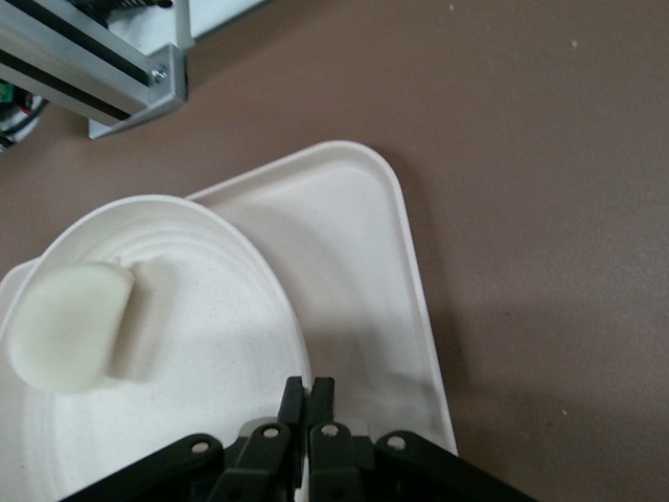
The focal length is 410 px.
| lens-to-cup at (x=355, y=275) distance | not in the image |
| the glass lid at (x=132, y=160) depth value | not in view |
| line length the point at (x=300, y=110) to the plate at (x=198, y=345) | 13.1 cm |
